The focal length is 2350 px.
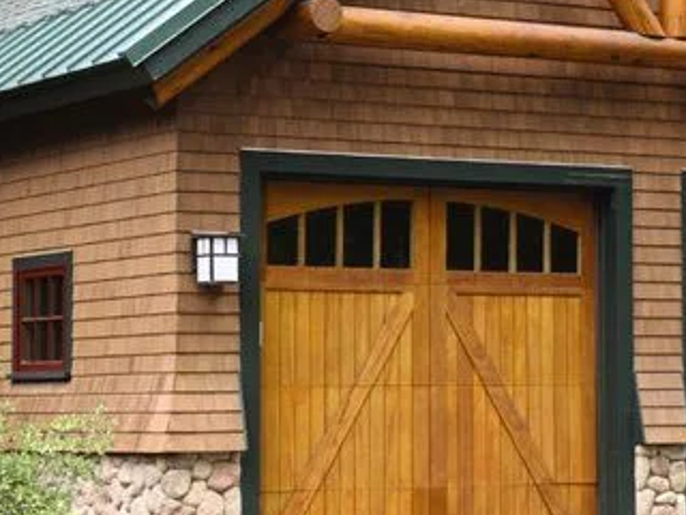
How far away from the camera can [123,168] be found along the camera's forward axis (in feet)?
45.4

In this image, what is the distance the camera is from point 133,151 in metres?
13.7

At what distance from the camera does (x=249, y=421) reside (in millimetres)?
13309

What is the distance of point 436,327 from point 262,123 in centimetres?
169

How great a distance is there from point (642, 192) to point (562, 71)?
0.93m

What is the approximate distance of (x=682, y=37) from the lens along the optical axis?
47.3ft

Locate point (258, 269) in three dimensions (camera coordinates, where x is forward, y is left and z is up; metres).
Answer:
(13.45, 0.48, -0.07)

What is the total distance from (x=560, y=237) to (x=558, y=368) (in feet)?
2.68

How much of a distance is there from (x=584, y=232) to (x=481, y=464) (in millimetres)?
1614

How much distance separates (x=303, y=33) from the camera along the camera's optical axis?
13.2 metres

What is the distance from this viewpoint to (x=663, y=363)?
47.8 feet

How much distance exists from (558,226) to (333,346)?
175cm

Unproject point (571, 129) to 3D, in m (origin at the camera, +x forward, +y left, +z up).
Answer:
(14.41, -1.40, 0.78)

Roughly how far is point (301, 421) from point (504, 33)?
256 cm

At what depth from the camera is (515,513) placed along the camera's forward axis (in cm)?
1432

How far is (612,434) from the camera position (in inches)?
572

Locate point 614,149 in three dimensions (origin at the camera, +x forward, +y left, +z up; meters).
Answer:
(14.53, -1.68, 0.67)

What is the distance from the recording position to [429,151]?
13964mm
